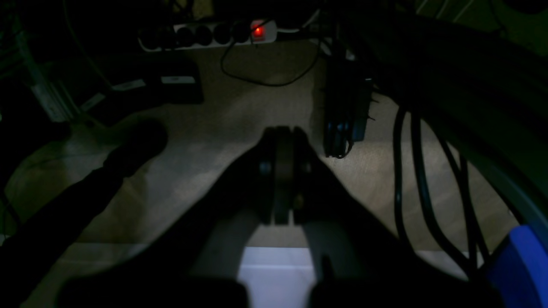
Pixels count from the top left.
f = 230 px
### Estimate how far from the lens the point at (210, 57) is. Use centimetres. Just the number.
48.1

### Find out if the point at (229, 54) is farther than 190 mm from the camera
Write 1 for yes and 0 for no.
1

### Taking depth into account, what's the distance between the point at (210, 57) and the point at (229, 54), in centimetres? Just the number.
4.1

